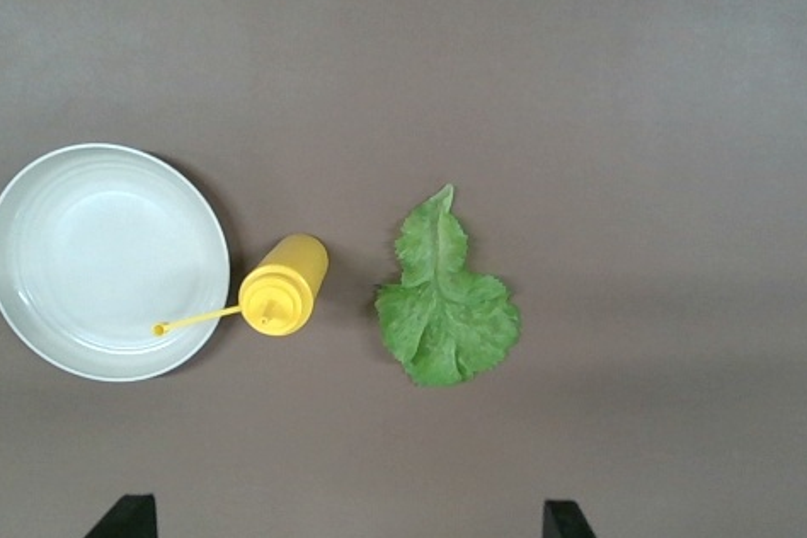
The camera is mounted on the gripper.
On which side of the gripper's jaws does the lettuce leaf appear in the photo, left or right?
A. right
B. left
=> A. right
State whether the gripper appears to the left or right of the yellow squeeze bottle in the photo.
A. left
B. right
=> B. right
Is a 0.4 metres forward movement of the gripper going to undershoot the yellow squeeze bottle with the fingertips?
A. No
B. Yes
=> A. No
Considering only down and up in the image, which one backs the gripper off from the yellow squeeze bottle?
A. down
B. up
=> A. down
